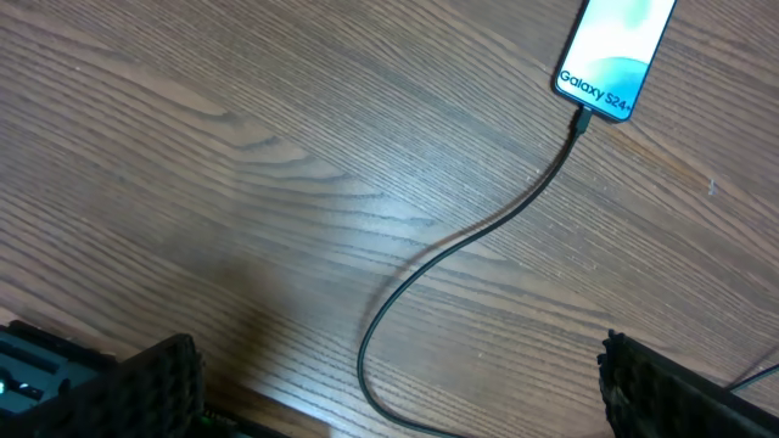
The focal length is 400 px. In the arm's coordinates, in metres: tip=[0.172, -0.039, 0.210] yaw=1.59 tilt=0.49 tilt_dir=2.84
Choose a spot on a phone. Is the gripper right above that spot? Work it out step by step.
Phone: at (615, 43)
Spot straight below the gripper: (342, 264)
Offset right in the image: about 0.229 m
Offset up in the image: about 0.190 m
Image right, in the arm's axes = (cos(yaw), sin(yaw)) = (cos(1.59), sin(1.59)) = (-0.019, 1.000)
Image up, in the arm's axes = (-sin(yaw), cos(yaw)) = (-1.000, -0.019)
Move = offset right * image right + offset up * image up = 0.229 * (-0.019, 1.000) + 0.190 * (-1.000, -0.019) = (-0.194, 0.225) m
New position = tip + move = (0.172, -0.039) + (-0.194, 0.225) = (-0.022, 0.186) m
Length of the move = sqrt((-0.194)^2 + 0.225^2) = 0.297 m
Lined up (within 0.02 m)? 0.297 >= 0.02, so no
